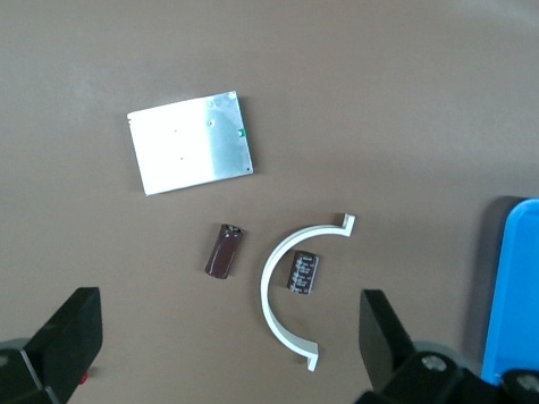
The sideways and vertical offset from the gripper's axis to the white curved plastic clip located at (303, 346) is 6.7 centimetres right and 22.1 centimetres down.
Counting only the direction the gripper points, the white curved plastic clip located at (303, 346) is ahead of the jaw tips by 36.6 centimetres.
